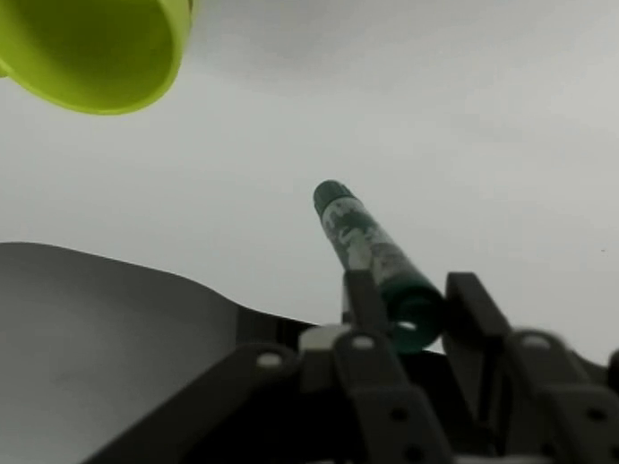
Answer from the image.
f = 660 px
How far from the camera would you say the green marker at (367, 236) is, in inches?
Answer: 8.0 in.
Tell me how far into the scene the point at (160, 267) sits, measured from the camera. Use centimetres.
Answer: 56.8 cm.
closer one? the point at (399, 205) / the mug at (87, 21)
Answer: The mug at (87, 21).
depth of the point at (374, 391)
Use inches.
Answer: 4.1 in.
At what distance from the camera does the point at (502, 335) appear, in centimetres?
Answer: 13.4 cm.
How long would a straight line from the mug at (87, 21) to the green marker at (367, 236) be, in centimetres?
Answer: 19.7 cm.
